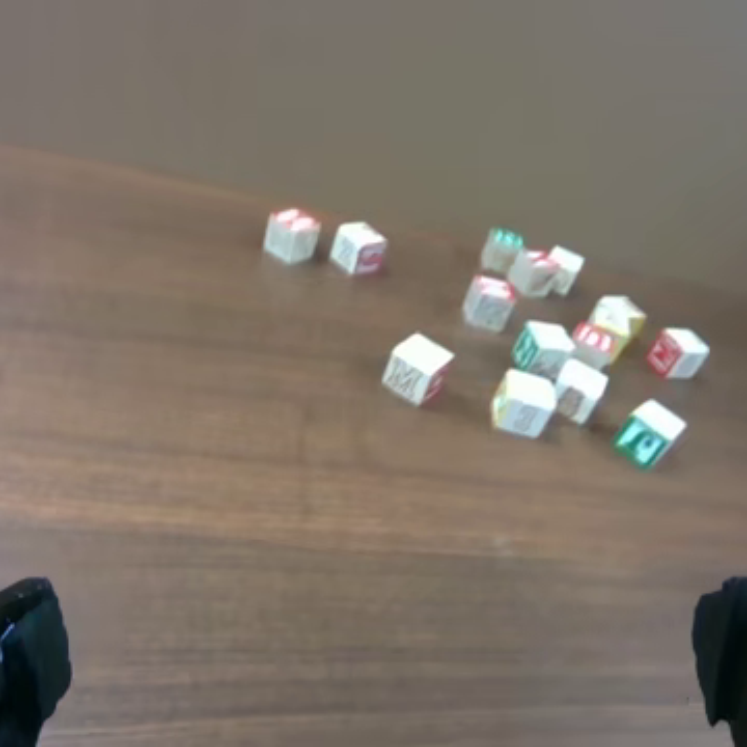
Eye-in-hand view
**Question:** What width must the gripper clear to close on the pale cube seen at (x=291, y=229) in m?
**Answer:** About 0.038 m.

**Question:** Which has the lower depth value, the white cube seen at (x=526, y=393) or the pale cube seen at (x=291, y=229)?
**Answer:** The white cube.

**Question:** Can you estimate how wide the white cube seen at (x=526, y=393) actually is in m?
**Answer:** About 0.037 m.

